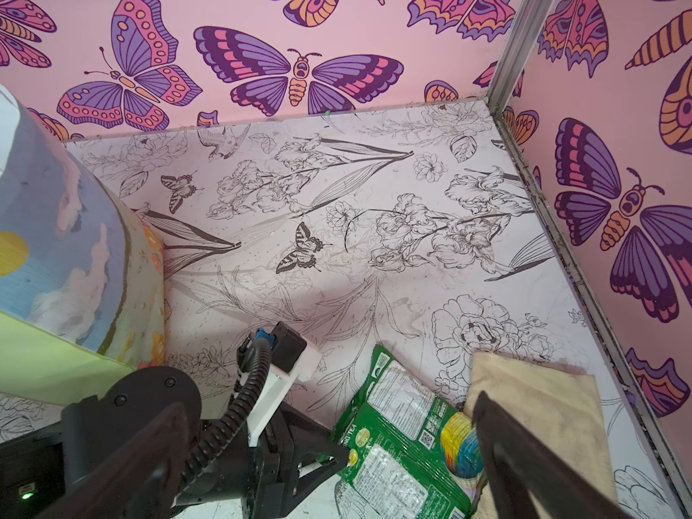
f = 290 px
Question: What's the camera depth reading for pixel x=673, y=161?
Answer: about 0.328 meters

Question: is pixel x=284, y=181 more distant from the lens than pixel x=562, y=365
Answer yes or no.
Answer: yes

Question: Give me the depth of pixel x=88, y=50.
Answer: about 0.482 meters

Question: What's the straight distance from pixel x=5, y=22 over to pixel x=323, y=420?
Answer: about 0.759 meters

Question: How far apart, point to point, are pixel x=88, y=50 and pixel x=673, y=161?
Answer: about 0.850 meters

